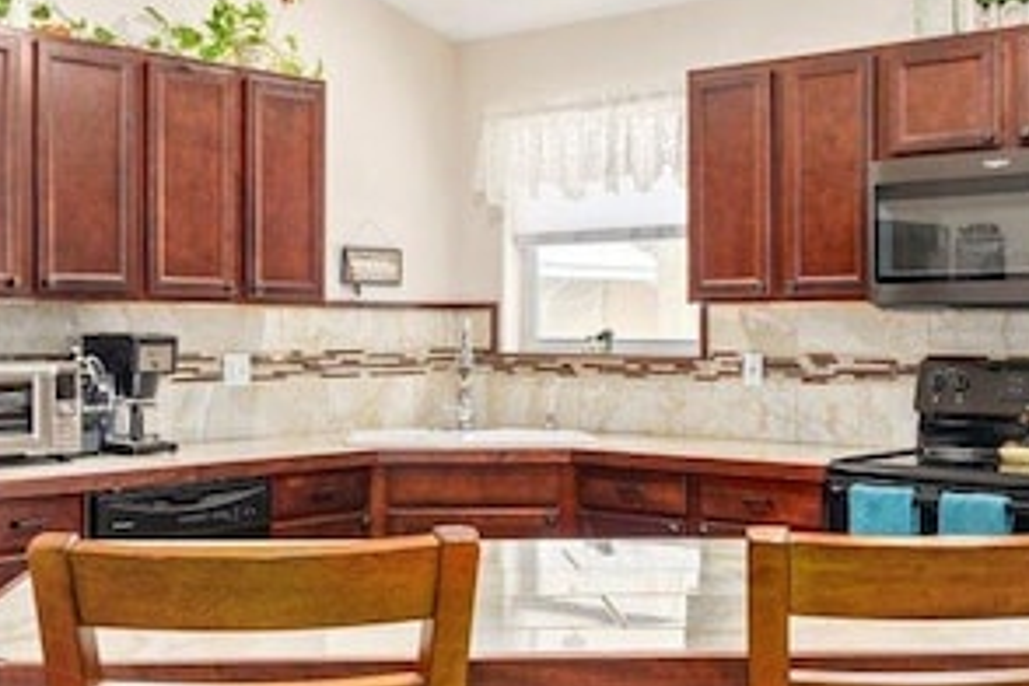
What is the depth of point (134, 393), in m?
4.441
